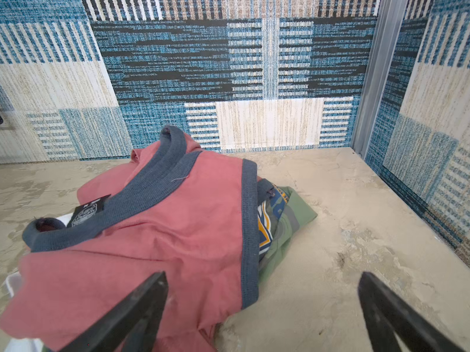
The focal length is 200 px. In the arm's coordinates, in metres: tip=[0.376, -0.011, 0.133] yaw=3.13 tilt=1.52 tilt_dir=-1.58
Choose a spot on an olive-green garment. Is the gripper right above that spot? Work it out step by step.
Olive-green garment: pixel (298, 214)
Where the gripper would land: below the picture
Gap right in the picture ≈ 0.048 m
Gap up in the picture ≈ 0.146 m
Picture right, in the arm's axes = (cos(yaw), sin(yaw)) = (cos(3.13), sin(3.13)) = (-1.000, 0.012)
Picture up, in the arm's axes = (-sin(yaw), cos(yaw)) = (-0.012, -1.000)
Move = gap right × picture right + gap up × picture up = 0.048 × (-1.000, 0.012) + 0.146 × (-0.012, -1.000) = (-0.050, -0.145) m
Goal = tip + move = (0.376, -0.011) + (-0.050, -0.145) = (0.326, -0.156) m
Distance to move = √((-0.050)² + (-0.145)²) = 0.153 m
Lined up (within 0.02 m)? 0.153 ≥ 0.02, so no
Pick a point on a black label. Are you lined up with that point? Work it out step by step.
Black label: pixel (86, 210)
Where the gripper would land: below the picture
Gap right in the picture ≈ -0.162 m
Gap up in the picture ≈ 0.088 m
Picture right, in the arm's axes = (cos(yaw), sin(yaw)) = (cos(3.13), sin(3.13)) = (-1.000, 0.012)
Picture up, in the arm's axes = (-sin(yaw), cos(yaw)) = (-0.012, -1.000)
Move = gap right × picture right + gap up × picture up = -0.162 × (-1.000, 0.012) + 0.088 × (-0.012, -1.000) = (0.161, -0.090) m
Goal = tip + move = (0.376, -0.011) + (0.161, -0.090) = (0.537, -0.101) m
Distance to move = √(0.161² + (-0.090)²) = 0.184 m
Lined up (within 0.02 m)? 0.184 ≥ 0.02, so no
